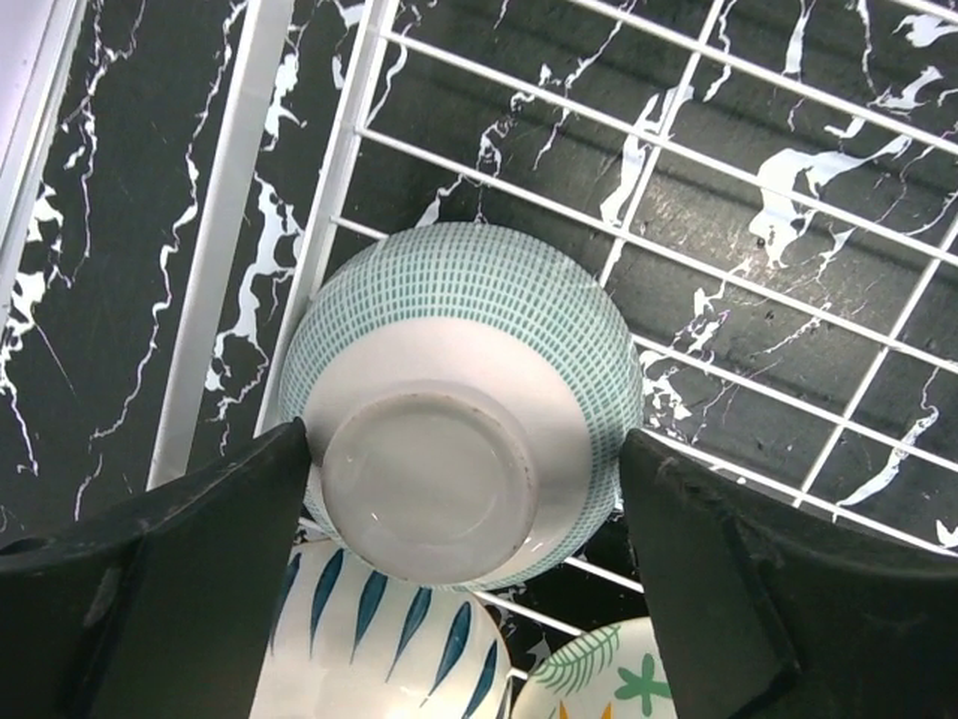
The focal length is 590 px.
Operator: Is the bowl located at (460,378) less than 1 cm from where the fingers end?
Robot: No
